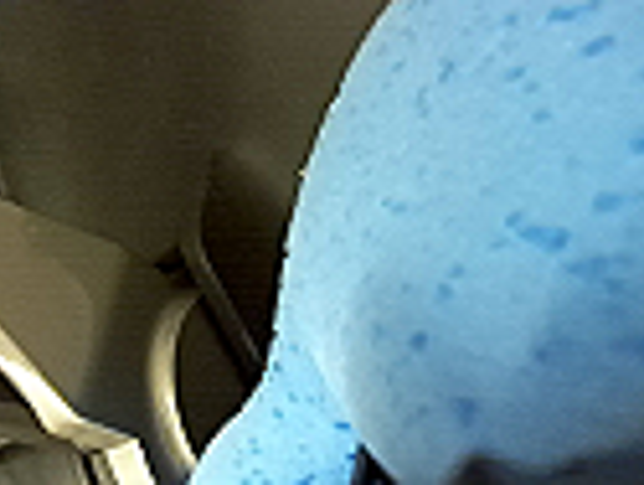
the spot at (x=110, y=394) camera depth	15.9 centimetres
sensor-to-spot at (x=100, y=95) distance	30.2 centimetres
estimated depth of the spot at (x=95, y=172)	31.0 centimetres
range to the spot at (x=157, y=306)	18.7 centimetres
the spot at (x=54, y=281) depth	16.5 centimetres
